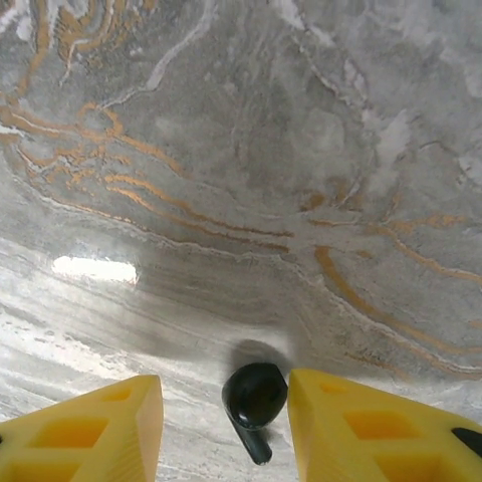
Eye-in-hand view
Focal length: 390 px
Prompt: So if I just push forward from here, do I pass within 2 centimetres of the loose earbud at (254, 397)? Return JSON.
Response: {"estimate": true}

